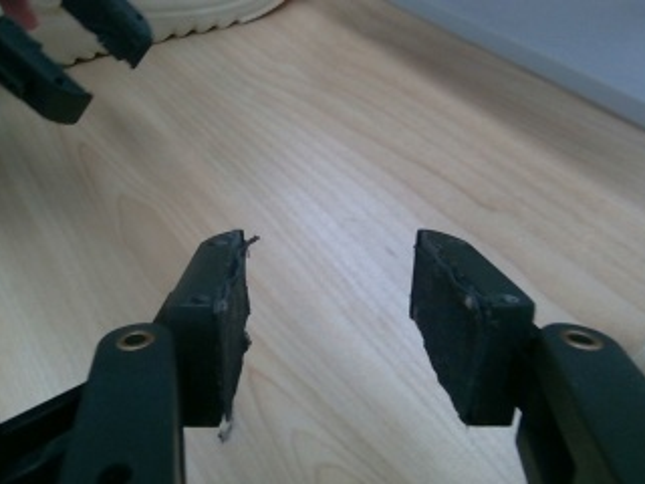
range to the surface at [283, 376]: 0.180 m.
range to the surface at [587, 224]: 0.193 m.
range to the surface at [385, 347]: 0.179 m.
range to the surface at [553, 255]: 0.189 m.
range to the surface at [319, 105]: 0.250 m.
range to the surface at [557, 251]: 0.189 m.
